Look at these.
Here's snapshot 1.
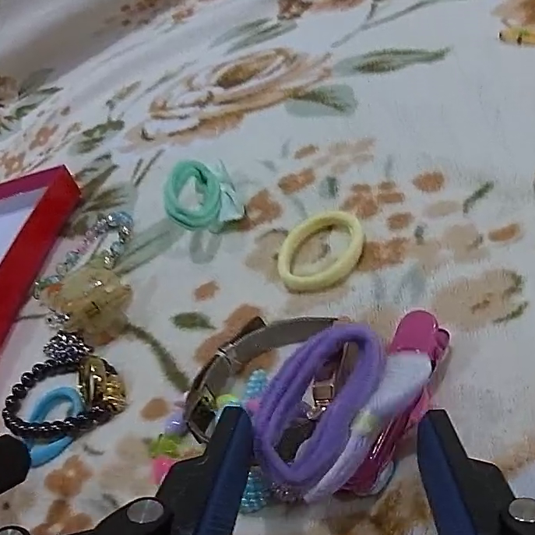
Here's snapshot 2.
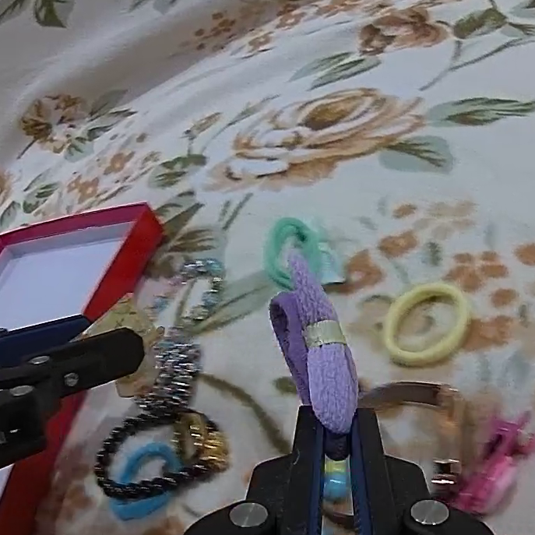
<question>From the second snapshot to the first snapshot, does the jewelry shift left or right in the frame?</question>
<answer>left</answer>
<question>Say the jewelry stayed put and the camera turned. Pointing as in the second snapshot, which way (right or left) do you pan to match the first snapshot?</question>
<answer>right</answer>
